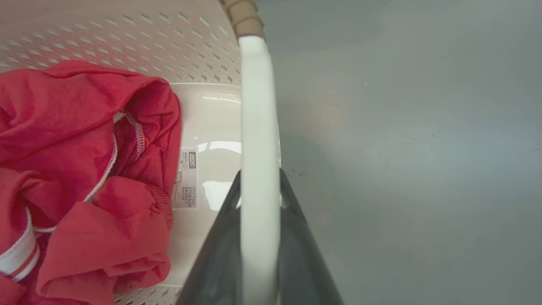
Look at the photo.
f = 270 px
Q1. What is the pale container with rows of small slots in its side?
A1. It looks like a plastic laundry basket.

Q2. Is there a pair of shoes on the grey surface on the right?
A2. No, there are no shoes on the grey surface.

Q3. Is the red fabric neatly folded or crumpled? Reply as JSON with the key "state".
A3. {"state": "crumpled"}

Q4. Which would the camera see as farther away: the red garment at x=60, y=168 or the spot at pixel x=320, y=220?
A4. The spot at pixel x=320, y=220

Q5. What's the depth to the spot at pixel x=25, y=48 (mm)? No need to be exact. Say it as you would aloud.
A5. Two hundred two millimetres

